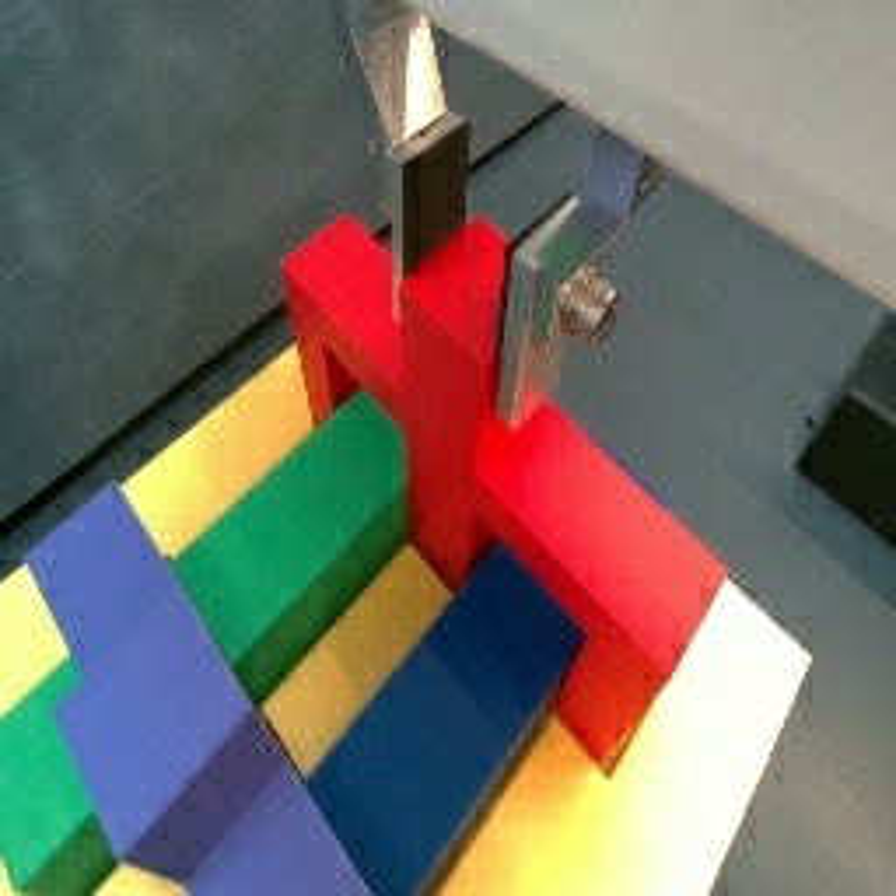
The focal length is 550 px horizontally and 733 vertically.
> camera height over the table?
9.5 inches.
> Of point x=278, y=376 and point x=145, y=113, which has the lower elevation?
Point x=278, y=376.
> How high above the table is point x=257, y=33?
3.6 inches.
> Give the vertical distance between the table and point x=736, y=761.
2.1 inches.
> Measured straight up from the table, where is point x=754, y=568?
0.0 inches.
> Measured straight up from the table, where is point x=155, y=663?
5.1 inches.
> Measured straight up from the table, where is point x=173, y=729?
5.1 inches.
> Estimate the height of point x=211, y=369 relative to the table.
0.0 inches.
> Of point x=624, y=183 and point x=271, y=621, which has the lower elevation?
Point x=271, y=621.
